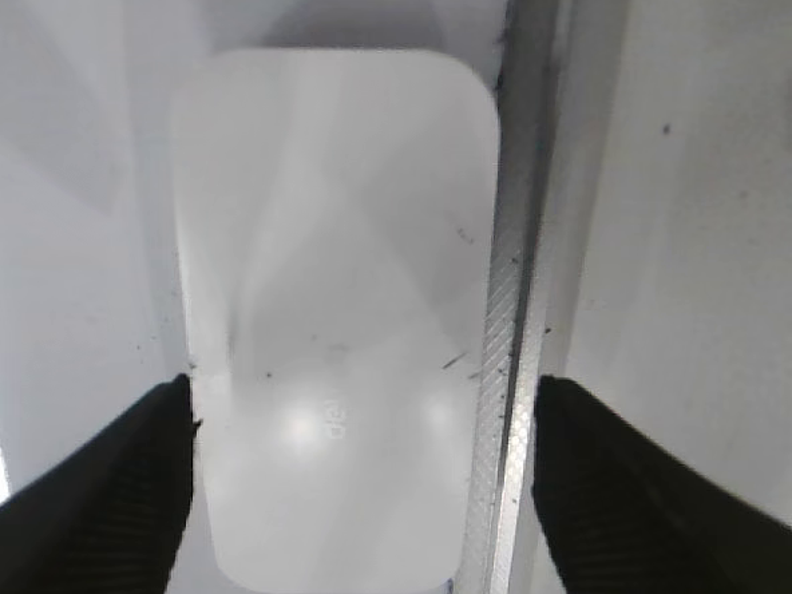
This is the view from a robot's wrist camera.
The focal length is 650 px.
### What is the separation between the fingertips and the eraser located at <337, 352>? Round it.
2 centimeters

